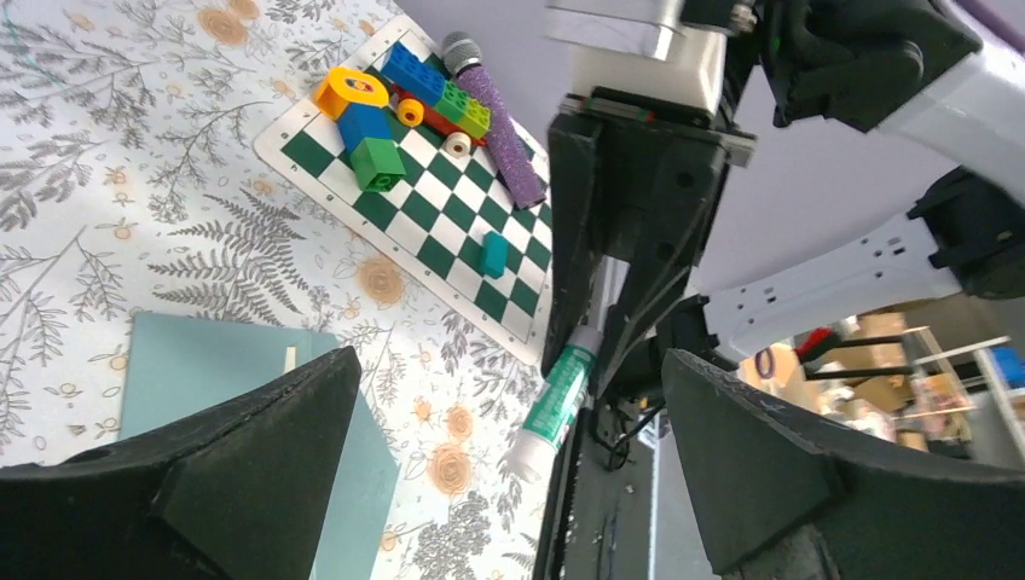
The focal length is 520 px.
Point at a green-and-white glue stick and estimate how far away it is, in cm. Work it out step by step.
Position in the image: (552, 411)
Edges: (521, 476), (595, 328)
Size in pixels = √((595 − 521)² + (476 − 328)²) = 165 px
Real size ≈ 7.8 cm
Depth = focal length × real size / size in pixels = 520 × 7.8 / 165 = 24.6 cm
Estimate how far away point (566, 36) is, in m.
0.17
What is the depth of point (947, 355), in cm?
346.8
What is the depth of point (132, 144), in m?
0.36
